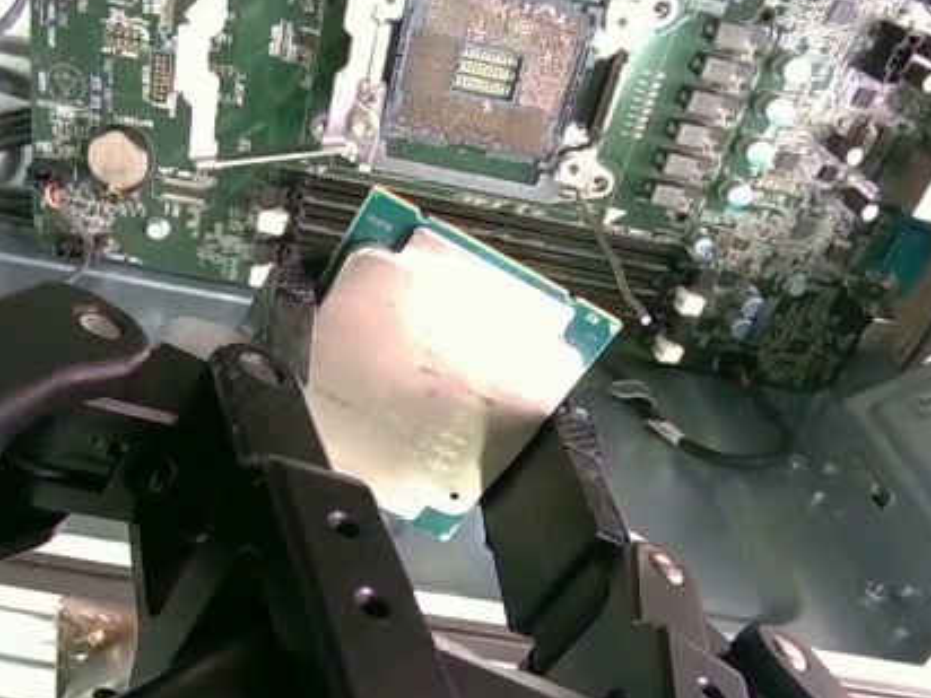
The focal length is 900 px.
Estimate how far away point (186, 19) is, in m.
0.275
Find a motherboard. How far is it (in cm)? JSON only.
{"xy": [767, 229], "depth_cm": 30.9}
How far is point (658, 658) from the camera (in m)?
0.099
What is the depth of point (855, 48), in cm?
27.4
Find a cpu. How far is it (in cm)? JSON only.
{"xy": [441, 378], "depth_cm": 14.7}
